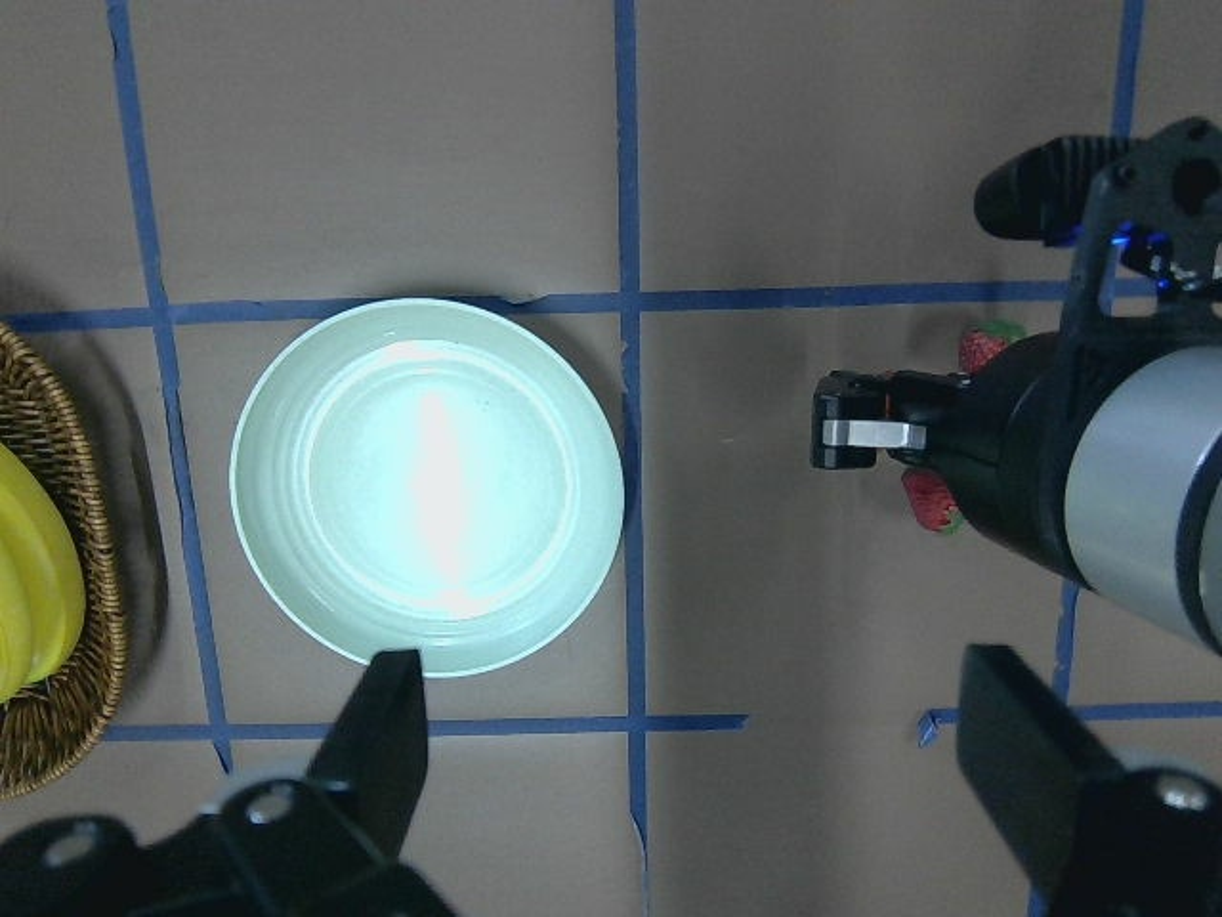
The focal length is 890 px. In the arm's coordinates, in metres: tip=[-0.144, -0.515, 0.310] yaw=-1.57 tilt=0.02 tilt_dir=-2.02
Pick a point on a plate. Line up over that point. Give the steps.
Plate: at (426, 476)
Going straight down, the gripper lands at: (651, 403)
Gap right in the picture ≈ -0.117 m
Gap up in the picture ≈ -0.035 m
Picture right, in the arm's axes = (cos(yaw), sin(yaw)) = (cos(-1.57), sin(-1.57)) = (0.001, -1.000)
Picture up, in the arm's axes = (-sin(yaw), cos(yaw)) = (1.000, 0.001)
Move = gap right · picture right + gap up · picture up = -0.117 · (0.001, -1.000) + (-0.035) · (1.000, 0.001) = (-0.035, 0.117) m
New position = tip + move = (-0.144, -0.515) + (-0.035, 0.117) = (-0.179, -0.398) m
Length of the move = √((-0.035)² + 0.117²) = 0.122 m
Lined up to begin with (within 0.02 m)? 0.122 ≥ 0.02, so no
